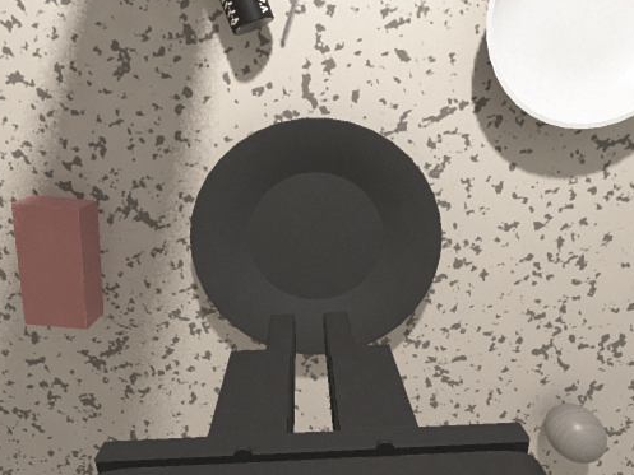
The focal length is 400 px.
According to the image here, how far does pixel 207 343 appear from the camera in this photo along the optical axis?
315mm

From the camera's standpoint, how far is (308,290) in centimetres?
29.6

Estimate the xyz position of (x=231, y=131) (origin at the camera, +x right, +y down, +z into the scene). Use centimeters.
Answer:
(-5.7, -7.0, 26.2)

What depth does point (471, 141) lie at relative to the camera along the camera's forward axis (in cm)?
26.4

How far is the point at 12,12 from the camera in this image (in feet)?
0.780

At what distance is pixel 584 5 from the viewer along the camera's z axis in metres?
0.234

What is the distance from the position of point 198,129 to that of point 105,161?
6.8 centimetres

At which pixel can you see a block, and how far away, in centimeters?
(59, 260), 26.7 centimeters

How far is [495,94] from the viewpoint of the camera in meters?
0.254

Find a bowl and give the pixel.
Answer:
[601, 10]

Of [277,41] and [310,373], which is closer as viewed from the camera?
[277,41]

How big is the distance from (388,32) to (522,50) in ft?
0.270

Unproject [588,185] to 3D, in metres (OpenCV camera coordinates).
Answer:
(0.184, -0.036, 0.274)

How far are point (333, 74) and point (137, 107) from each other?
0.425 ft

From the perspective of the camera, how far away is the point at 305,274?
0.956 ft

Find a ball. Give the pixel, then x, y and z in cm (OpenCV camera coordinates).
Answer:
(575,433), at (18.4, 14.0, 30.0)

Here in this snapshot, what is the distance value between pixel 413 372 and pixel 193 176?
0.223 m

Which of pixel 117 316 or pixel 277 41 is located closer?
pixel 277 41

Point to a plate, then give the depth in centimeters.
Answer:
(315, 231), 28.0 centimeters

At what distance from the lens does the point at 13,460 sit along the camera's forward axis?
0.353m
